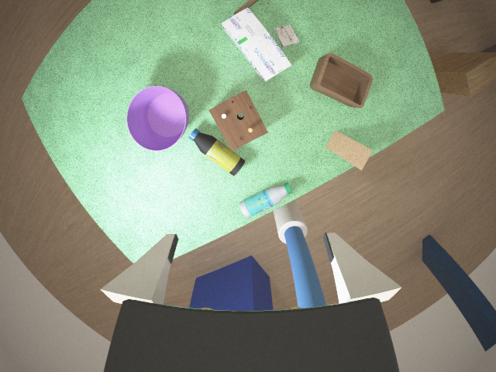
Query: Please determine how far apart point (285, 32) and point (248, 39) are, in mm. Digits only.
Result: 102
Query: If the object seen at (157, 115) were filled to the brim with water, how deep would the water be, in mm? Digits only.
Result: 82
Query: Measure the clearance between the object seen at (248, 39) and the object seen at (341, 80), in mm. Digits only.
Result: 64
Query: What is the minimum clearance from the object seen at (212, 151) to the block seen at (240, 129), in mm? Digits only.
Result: 9
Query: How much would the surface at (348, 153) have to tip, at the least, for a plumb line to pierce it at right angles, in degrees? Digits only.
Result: 62
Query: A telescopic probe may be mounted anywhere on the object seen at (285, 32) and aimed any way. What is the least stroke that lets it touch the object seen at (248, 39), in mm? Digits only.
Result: 17
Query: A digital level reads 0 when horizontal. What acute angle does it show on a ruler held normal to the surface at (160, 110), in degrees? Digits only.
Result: 90
